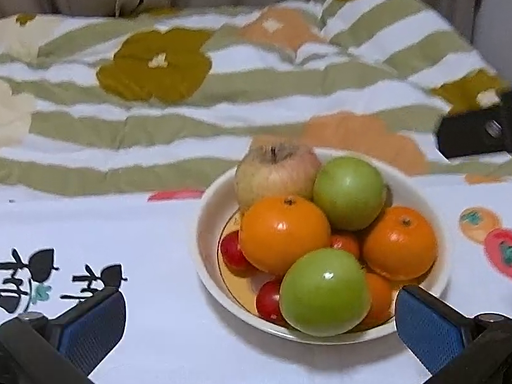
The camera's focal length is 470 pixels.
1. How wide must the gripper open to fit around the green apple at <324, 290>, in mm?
51 mm
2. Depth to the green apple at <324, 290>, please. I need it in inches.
10.2 in
